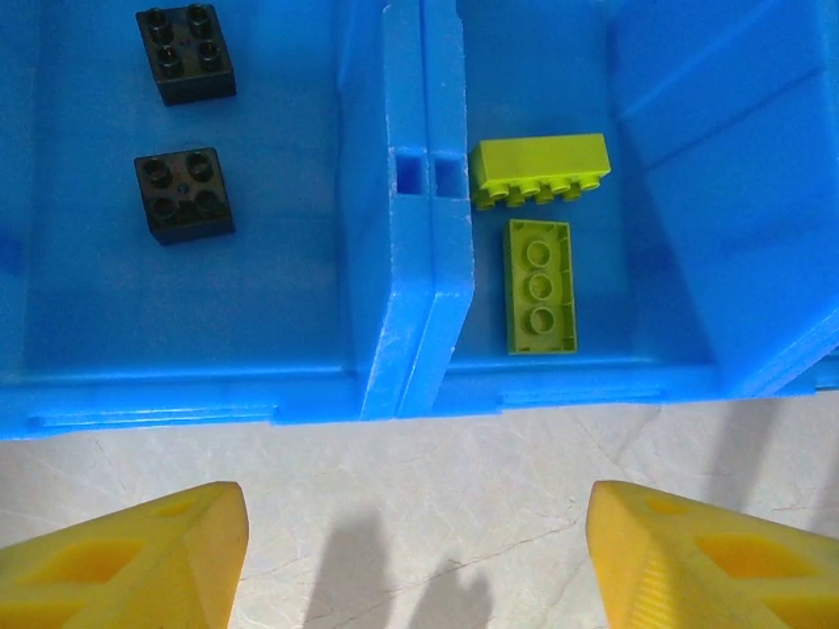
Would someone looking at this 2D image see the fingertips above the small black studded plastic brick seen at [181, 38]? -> No.
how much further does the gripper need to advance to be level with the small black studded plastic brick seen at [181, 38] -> Approx. 17.7 centimeters.
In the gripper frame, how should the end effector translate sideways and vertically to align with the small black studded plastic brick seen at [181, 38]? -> Move 9.8 centimeters to the left and 8.3 centimeters up.
